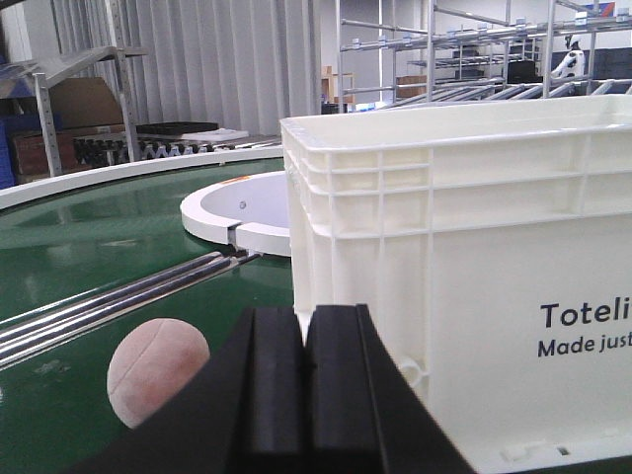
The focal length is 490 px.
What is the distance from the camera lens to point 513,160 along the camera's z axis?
27.2cm

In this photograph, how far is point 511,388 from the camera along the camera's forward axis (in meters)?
0.317

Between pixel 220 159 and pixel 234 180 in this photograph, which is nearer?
pixel 234 180

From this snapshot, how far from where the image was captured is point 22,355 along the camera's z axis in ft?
1.703

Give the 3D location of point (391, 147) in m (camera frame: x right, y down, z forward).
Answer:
(0.048, -0.037, 0.259)

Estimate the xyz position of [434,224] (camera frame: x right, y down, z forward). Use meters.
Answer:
(0.076, 0.005, 0.278)

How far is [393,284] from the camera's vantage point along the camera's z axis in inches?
11.35

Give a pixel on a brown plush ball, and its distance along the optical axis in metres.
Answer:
(156,370), 0.373 metres

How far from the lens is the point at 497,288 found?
0.295 m

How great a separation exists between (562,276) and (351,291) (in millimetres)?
129

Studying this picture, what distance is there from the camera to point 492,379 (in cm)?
31.3

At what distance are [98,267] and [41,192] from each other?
693 mm

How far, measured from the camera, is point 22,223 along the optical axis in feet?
3.498

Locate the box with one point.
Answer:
(464, 257)

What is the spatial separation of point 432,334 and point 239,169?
1.353m

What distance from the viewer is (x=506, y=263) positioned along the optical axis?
29.0cm

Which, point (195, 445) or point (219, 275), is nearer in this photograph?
point (195, 445)

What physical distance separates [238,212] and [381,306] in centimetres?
92.3
